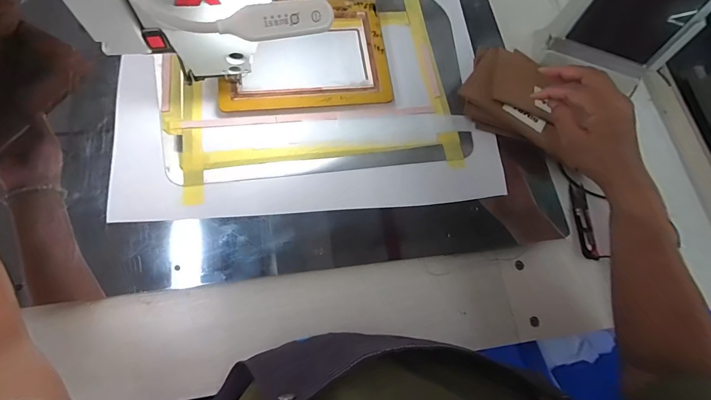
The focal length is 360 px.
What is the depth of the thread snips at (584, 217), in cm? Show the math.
Endpoints: (573, 184), (594, 260)
Actual size ~ 10.9 cm
Size in pixels = sqrt((594 - 573)**2 + (260 - 184)**2) = 79 px
Distance from the camera = focal length * actual size / size in pixels = 360 * 10.9 / 79 = 49.7 cm
